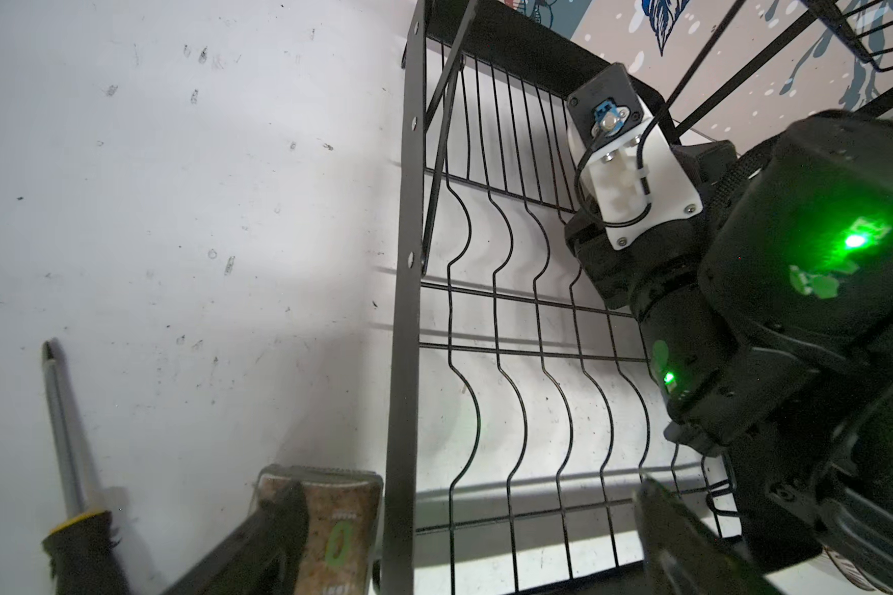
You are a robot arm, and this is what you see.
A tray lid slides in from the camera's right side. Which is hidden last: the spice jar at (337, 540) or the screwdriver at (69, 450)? the screwdriver
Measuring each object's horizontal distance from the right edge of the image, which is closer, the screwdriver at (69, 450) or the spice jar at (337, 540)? the spice jar
